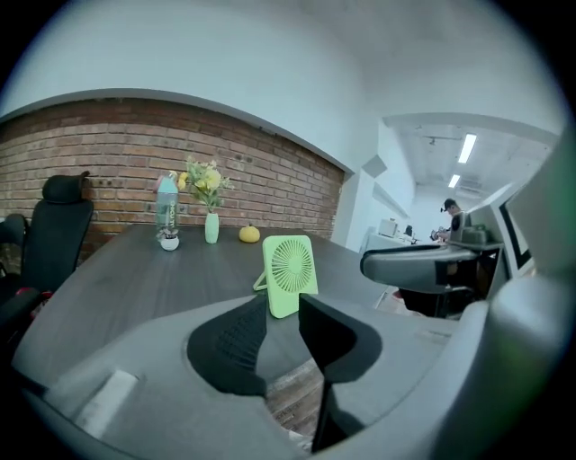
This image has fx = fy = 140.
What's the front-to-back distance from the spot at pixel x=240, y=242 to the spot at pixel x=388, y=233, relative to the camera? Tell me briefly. Close to 132.2cm.
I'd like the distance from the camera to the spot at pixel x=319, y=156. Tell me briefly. Approximately 112.8cm.
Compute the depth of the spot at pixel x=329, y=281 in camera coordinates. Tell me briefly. 40.9cm.
